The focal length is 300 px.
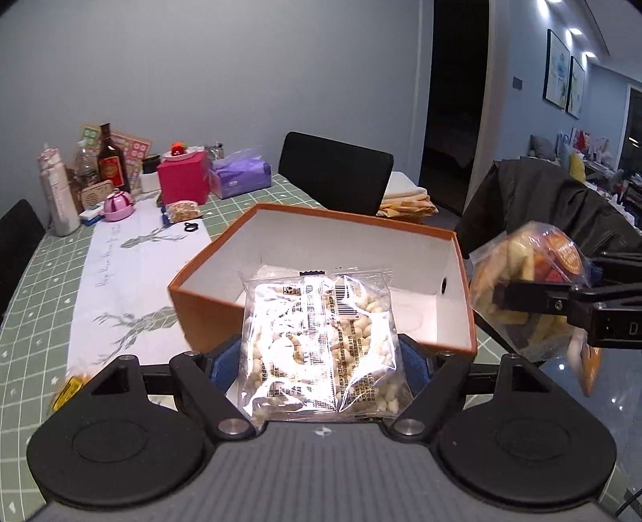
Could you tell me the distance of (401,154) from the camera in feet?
4.596

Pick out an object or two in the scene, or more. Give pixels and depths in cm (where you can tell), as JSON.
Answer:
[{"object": "green checked table", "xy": [36, 281]}, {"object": "open orange box", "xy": [209, 265], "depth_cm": 34.4}, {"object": "purple tissue pack", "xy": [241, 177], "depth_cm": 74.3}, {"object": "red box", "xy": [183, 181], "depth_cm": 67.0}]

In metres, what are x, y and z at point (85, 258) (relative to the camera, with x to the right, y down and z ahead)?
(-0.529, -0.024, 0.512)

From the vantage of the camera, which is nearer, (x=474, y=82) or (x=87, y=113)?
(x=87, y=113)

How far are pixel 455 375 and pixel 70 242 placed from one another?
0.856 meters

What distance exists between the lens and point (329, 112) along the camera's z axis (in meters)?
1.090

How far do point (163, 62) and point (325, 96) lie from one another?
2.060 feet

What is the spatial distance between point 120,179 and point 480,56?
248.8 centimetres

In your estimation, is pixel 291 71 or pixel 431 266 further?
pixel 291 71

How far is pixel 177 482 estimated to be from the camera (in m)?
0.039

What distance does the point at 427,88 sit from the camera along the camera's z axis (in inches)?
48.86

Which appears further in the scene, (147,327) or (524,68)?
(524,68)

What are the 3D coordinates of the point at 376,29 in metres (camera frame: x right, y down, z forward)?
(0.227, -1.024, 0.964)

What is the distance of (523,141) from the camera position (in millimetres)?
2110

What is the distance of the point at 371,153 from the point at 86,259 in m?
0.728

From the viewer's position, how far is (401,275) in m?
0.438

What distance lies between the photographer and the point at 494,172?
730mm

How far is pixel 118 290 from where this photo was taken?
1.434 feet
